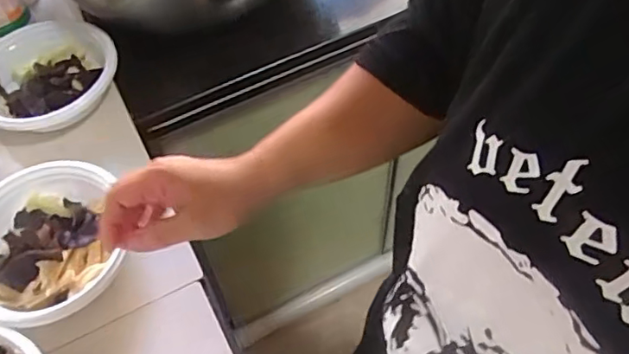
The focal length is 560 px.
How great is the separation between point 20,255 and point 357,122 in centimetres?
31.0

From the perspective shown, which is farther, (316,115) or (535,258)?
(316,115)

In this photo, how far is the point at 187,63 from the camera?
0.661 meters

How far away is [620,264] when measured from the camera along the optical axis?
19.3 cm

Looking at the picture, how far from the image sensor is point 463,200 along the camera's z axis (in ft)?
0.806

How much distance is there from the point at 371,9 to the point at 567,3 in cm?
48.2

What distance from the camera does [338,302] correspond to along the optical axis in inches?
50.42

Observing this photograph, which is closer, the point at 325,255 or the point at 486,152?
the point at 486,152

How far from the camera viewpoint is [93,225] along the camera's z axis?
1.655 feet

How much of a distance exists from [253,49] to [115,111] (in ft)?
0.603

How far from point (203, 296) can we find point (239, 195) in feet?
0.509

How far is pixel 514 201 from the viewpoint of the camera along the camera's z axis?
0.725 feet

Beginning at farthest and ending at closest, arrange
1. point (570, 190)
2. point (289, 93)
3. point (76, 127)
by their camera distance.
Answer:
point (289, 93) > point (76, 127) > point (570, 190)

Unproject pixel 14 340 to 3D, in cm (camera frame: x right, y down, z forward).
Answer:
(-23.3, 12.6, 42.2)

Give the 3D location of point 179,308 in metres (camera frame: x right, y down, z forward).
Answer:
(-0.120, 0.116, 0.490)

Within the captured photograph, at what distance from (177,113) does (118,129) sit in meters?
0.068

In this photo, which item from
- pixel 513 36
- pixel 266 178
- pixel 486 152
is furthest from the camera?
pixel 266 178

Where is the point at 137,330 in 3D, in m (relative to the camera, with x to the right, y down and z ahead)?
(-0.154, 0.133, 0.481)

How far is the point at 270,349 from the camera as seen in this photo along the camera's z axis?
122.8cm

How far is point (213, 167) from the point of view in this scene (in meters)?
0.387

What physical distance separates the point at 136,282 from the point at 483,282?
1.108ft

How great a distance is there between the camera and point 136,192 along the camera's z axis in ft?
1.221

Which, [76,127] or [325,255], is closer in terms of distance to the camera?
[76,127]
